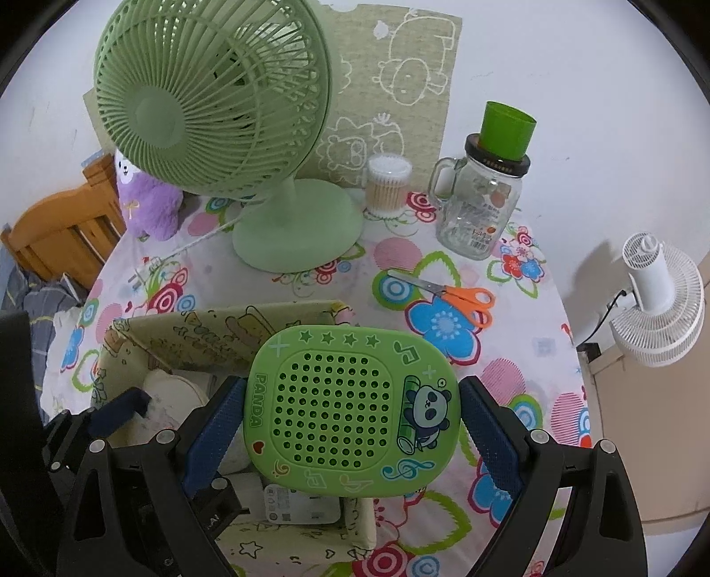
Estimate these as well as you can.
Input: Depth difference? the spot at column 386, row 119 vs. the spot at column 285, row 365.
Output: I'd say 196 mm.
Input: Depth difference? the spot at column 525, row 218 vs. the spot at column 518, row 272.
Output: I'd say 63 mm.
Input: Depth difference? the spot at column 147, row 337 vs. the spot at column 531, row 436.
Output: I'd say 104 mm.
